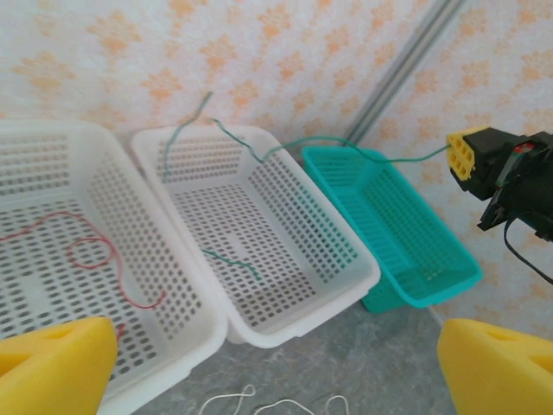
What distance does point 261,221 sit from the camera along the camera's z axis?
612 millimetres

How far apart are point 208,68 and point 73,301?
36.1 centimetres

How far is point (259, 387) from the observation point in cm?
42.1

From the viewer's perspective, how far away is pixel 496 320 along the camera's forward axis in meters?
0.649

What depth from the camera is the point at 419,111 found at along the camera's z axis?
0.717 meters

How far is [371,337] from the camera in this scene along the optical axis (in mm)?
552

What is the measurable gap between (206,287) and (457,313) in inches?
23.11

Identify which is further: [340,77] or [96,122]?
[340,77]

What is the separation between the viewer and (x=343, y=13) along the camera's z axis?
1.801 ft

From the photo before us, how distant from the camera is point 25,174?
430 millimetres

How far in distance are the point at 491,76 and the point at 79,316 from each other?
0.748 meters

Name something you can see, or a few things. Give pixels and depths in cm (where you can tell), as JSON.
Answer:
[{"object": "red cable", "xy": [113, 249]}, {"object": "green cable", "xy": [261, 161]}, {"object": "short green stretch", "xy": [228, 261], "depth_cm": 51.7}]

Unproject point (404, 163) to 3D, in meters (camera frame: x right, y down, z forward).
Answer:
(0.296, -0.099, 0.758)

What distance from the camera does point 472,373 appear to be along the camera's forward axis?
3.16 inches

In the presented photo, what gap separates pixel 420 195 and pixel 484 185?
0.407 m

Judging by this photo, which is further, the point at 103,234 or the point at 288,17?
the point at 288,17

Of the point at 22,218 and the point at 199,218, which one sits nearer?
the point at 22,218

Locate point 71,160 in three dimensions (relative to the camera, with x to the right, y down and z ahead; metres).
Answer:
(-0.273, -0.065, 0.459)
